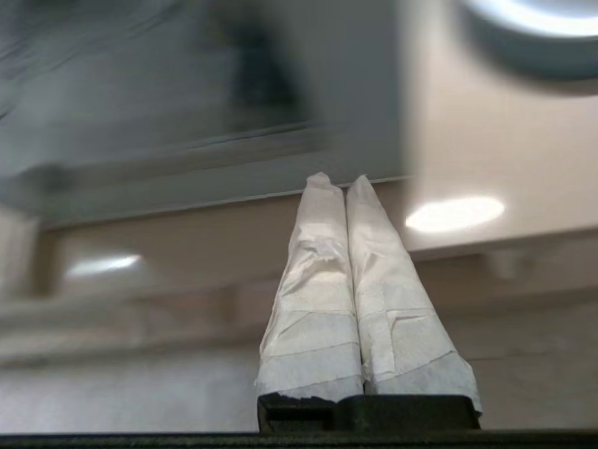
The z-distance from the camera to the surface at (559,105) is 34.9 centimeters.
Relative to the camera, the surface at (512,378) is deeper than the surface at (441,24) by 65.9 centimeters.
The surface at (553,214) sits 32.2 centimeters from the camera.
